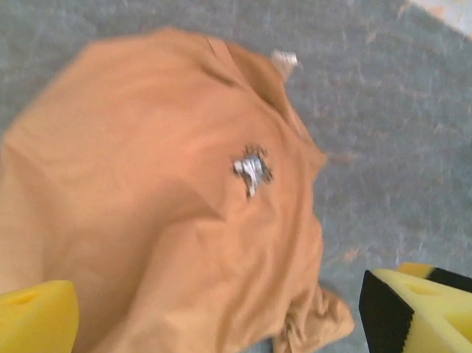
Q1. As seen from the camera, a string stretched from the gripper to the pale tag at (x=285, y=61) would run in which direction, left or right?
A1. Right

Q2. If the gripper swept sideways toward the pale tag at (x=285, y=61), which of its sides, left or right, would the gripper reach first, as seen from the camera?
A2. Left

